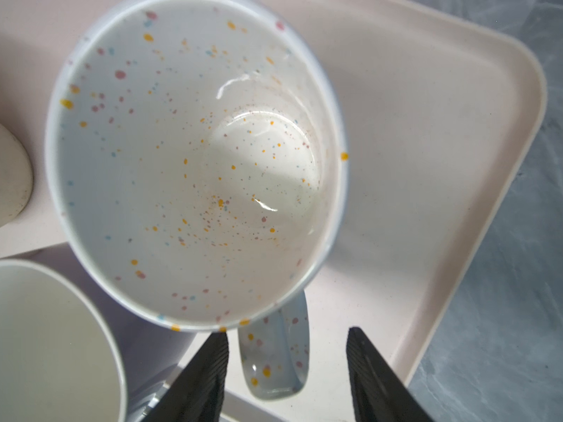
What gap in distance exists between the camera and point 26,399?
0.119 metres

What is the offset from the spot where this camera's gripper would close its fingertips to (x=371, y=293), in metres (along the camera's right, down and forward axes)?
(0.059, 0.003, 0.061)

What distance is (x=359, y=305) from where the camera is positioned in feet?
0.522

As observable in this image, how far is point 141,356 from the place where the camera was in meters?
0.098

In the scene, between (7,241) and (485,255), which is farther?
(7,241)

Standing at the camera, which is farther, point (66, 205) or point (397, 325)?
point (397, 325)

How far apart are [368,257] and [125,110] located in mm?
146

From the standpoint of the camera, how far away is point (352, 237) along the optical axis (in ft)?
0.506

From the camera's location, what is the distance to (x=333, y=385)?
0.169 metres

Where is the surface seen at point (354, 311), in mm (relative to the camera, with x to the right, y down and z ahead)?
(49, 63, 160)

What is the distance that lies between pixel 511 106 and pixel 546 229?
0.236ft

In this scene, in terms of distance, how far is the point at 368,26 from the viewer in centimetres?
13.6

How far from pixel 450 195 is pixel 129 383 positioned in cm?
18.1

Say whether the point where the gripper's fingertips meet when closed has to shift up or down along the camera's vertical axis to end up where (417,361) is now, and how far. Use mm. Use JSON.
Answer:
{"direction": "down", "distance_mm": 39}

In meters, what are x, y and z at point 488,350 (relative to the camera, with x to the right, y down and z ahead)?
(0.134, 0.084, 0.153)

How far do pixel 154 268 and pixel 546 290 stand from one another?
217 millimetres

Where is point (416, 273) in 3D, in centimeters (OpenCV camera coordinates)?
(8.6, 3.7, 15.1)

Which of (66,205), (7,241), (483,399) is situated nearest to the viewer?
(66,205)

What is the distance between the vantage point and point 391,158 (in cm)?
14.4

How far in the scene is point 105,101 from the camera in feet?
0.255

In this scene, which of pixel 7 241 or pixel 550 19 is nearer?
pixel 550 19

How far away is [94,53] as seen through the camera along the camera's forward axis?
0.219ft

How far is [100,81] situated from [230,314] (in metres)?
0.078

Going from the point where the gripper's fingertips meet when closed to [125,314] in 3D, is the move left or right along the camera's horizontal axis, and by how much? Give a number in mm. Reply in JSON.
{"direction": "left", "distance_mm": 62}

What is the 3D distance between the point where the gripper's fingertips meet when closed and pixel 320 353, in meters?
0.090

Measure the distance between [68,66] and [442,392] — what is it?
0.247 m

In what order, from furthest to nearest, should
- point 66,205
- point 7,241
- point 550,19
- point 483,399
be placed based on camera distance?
point 7,241 → point 483,399 → point 550,19 → point 66,205
